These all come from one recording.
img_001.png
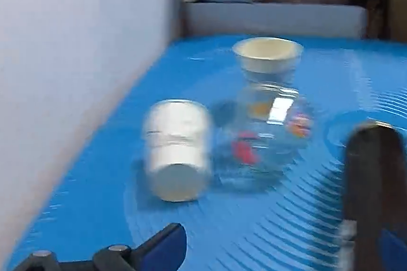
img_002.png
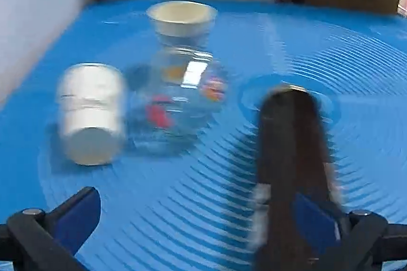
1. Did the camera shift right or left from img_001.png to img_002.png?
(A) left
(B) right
(B) right
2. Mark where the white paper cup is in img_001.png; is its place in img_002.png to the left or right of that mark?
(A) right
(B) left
(B) left
